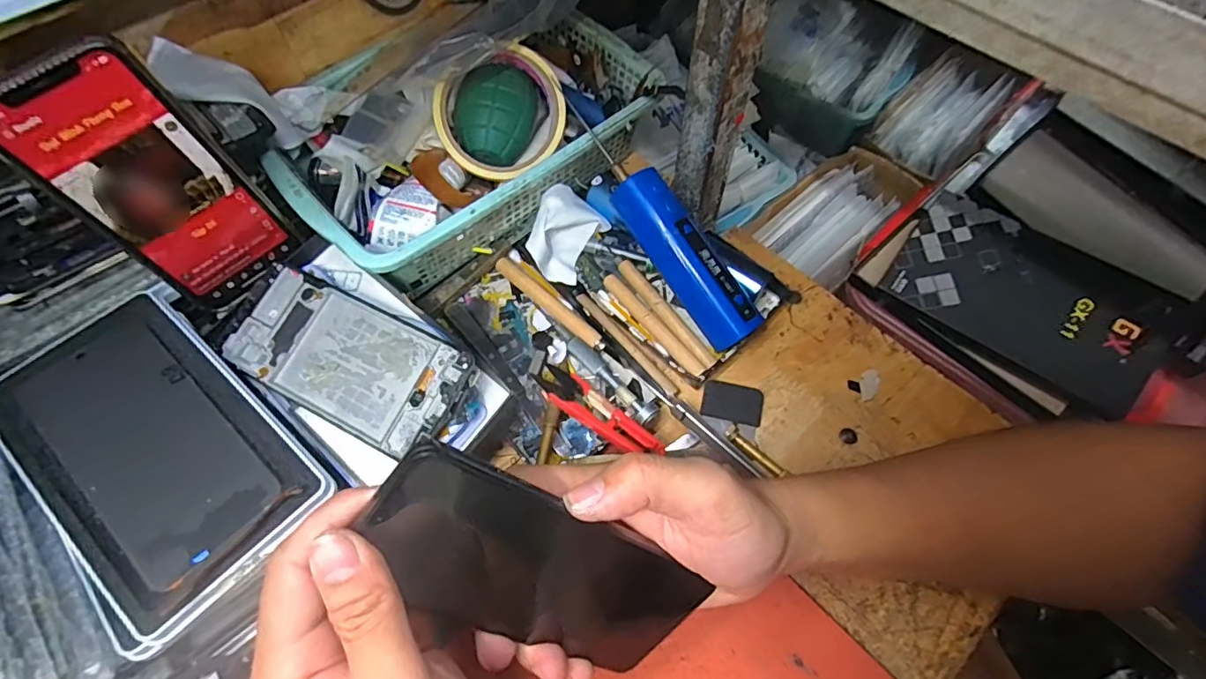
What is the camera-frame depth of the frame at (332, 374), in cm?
32.2
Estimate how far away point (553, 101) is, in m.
0.385
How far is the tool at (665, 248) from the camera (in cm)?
37.0
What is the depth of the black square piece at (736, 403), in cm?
36.5
